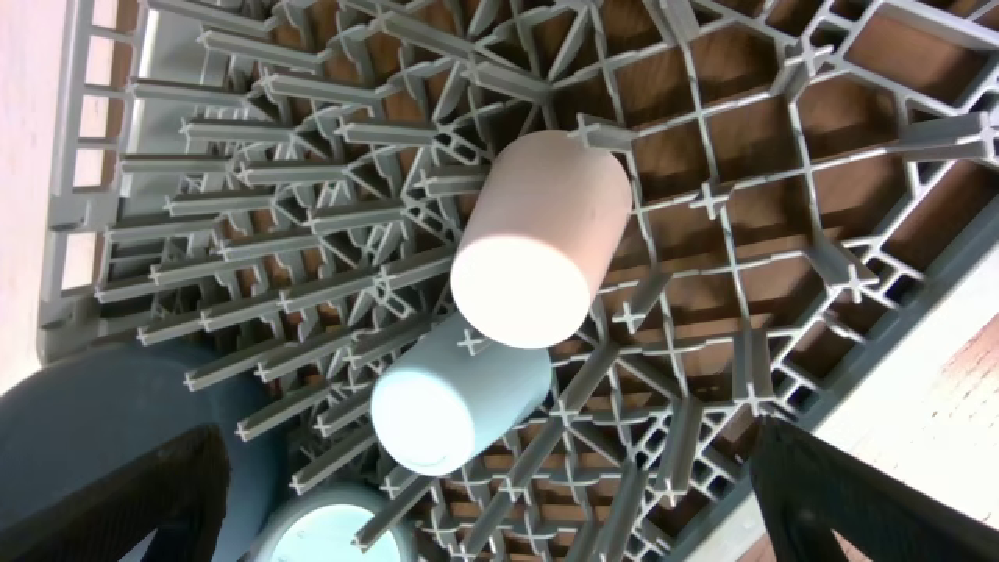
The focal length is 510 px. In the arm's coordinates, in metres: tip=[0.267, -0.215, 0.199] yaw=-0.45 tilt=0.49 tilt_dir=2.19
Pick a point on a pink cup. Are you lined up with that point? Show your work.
Pink cup: at (537, 234)
Spot straight below the gripper: (631, 306)
Gap right in the picture ≈ -0.030 m
Gap up in the picture ≈ 0.031 m
Picture right, in the arm's axes = (cos(yaw), sin(yaw)) = (cos(-0.45), sin(-0.45)) = (0.900, -0.435)
Picture up, in the arm's axes = (-sin(yaw), cos(yaw)) = (0.435, 0.900)
Move = gap right * picture right + gap up * picture up = -0.030 * (0.900, -0.435) + 0.031 * (0.435, 0.900) = (-0.014, 0.041) m
Goal = tip + move = (0.267, -0.215) + (-0.014, 0.041) = (0.253, -0.174) m
Distance to move = sqrt((-0.014)^2 + 0.041^2) = 0.043 m
Lined up (within 0.02 m)? 0.043 >= 0.02, so no
